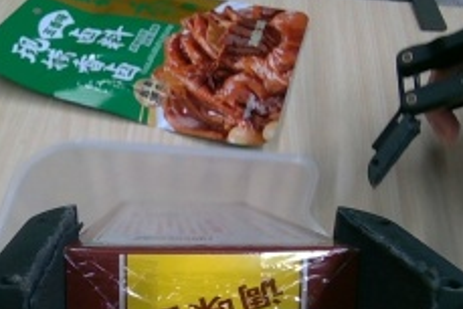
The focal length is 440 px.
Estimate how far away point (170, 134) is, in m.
0.310
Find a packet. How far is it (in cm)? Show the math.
Pixel: (168, 57)
Edge pixels: (2, 23), (287, 82)
Size in pixels = √((287 − 2)² + (82 − 23)²) = 291 px
Physical size ≈ 22.6 cm
Depth = focal length × physical size ÷ size in pixels = 440 × 22.6 ÷ 291 = 34.2 cm
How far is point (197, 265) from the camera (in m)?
0.077
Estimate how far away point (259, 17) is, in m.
0.367
